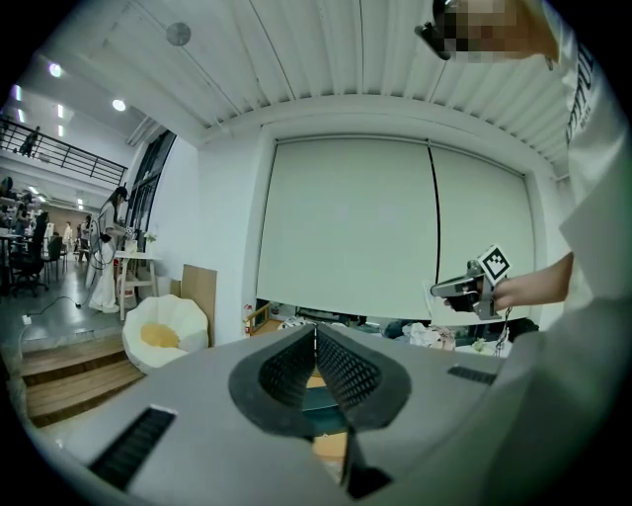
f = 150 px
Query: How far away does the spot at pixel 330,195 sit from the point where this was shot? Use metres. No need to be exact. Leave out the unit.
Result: 1.40
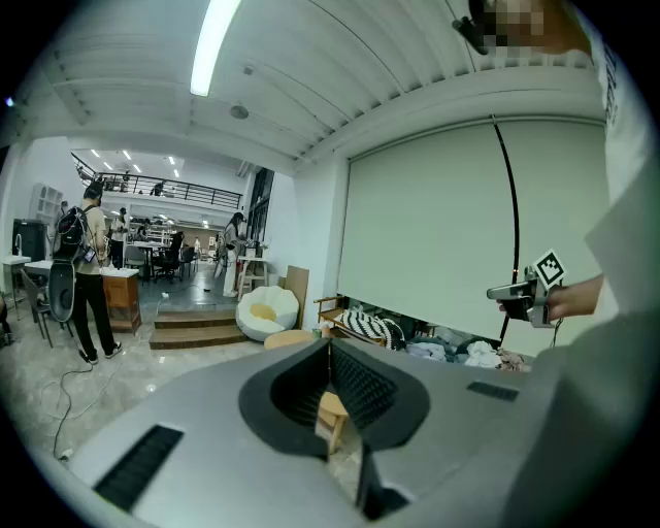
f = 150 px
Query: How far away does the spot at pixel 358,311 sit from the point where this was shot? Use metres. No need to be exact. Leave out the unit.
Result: 1.38
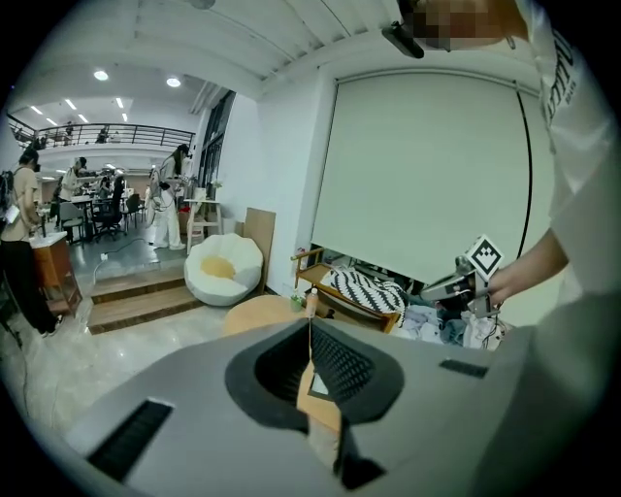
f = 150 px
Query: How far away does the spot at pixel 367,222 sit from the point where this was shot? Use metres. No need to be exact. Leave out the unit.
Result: 1.17
